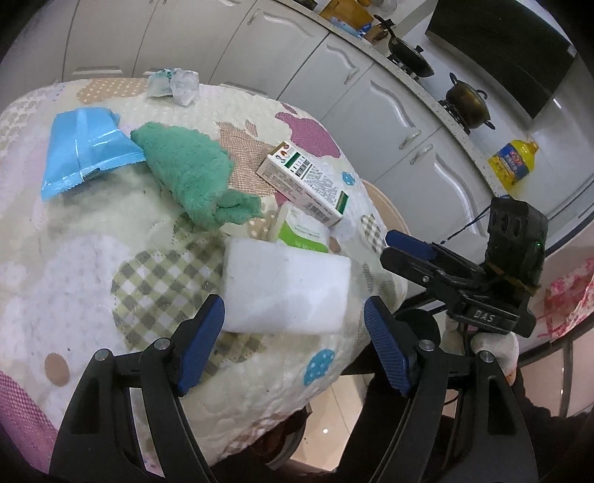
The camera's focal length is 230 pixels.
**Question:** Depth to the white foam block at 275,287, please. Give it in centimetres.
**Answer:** 13.8 centimetres

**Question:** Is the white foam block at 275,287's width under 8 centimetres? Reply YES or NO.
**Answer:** YES

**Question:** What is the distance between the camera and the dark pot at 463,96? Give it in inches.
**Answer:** 24.5 inches

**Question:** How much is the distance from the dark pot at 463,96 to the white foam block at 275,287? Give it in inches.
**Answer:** 43.4 inches

